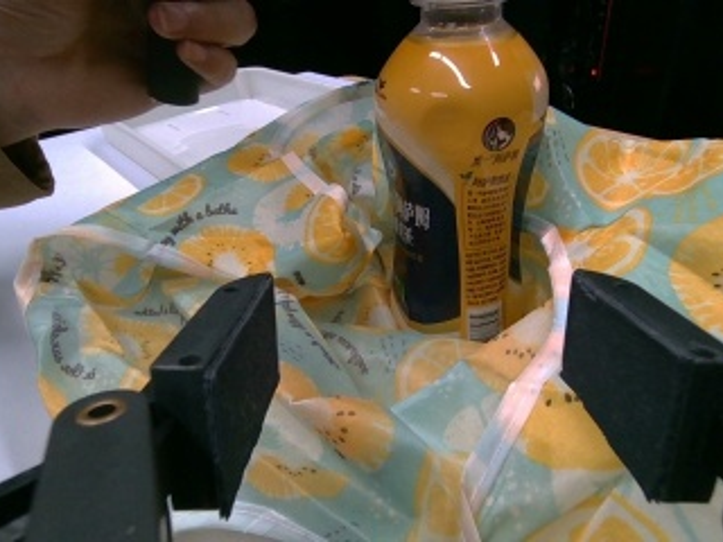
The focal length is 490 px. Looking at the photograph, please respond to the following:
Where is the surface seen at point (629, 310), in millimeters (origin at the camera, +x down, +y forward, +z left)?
(6, 70, -39)

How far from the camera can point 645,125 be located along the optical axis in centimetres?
163.2

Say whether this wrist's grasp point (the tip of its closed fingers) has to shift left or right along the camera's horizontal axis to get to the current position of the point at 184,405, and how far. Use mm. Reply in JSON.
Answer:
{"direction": "left", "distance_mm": 38}

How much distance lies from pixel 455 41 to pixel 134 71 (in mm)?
148

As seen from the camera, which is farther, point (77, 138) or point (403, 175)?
point (77, 138)

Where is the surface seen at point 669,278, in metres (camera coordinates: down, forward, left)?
(0.002, 0.129, -0.083)

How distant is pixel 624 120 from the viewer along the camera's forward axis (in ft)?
5.967

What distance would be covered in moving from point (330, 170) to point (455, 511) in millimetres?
148

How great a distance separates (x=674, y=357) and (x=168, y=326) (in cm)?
18.6

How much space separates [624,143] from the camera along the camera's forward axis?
0.172 metres

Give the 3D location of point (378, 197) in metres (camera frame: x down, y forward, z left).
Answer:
(-0.032, 0.215, -0.008)

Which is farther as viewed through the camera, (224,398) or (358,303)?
(358,303)

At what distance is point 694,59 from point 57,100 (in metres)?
1.865

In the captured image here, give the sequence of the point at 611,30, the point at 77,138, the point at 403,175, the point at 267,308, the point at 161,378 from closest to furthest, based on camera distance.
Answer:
the point at 161,378 < the point at 267,308 < the point at 403,175 < the point at 77,138 < the point at 611,30

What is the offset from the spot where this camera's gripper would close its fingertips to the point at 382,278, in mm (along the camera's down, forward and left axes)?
(-3, 106, 4)

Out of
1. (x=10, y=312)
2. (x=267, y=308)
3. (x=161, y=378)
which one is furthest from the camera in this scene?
(x=10, y=312)

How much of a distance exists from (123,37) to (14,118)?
0.190 ft

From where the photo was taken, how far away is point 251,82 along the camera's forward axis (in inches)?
24.67

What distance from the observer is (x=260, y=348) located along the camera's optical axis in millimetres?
91

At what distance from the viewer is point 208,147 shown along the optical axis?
19.91 inches

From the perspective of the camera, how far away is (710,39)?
1.519 m

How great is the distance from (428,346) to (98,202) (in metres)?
0.350

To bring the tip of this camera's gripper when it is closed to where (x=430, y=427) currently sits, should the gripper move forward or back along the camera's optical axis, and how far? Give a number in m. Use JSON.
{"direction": "forward", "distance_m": 0.031}

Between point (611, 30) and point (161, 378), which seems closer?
point (161, 378)

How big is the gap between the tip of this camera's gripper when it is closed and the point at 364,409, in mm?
37

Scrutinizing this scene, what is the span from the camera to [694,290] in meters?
0.124

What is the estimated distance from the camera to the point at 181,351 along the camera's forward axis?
73 mm
